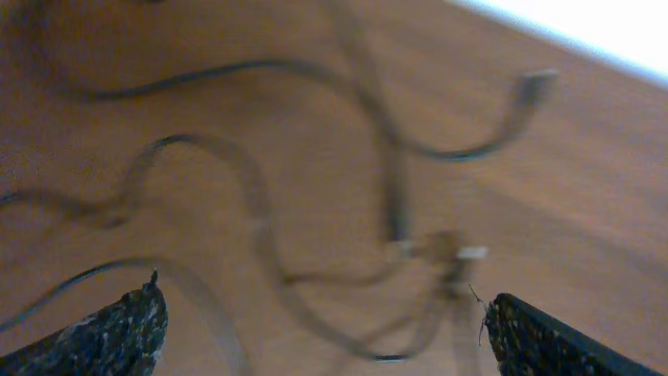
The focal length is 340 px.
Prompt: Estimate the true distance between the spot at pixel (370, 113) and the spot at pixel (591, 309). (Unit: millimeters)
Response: 212

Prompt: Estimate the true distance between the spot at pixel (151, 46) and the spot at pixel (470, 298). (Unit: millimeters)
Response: 312

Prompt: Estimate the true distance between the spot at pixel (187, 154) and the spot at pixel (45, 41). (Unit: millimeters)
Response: 155

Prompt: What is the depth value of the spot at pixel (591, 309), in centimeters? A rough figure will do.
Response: 24

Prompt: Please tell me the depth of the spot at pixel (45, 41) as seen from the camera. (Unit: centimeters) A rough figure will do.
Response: 27

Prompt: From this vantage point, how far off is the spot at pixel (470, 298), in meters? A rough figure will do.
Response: 0.23

